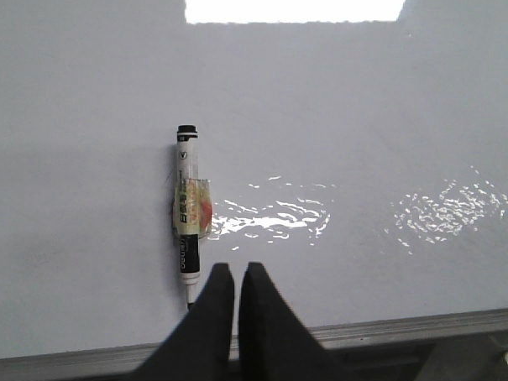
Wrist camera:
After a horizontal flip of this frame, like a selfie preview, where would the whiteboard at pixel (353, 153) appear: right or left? Left.
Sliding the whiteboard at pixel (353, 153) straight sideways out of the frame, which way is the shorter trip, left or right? Right.
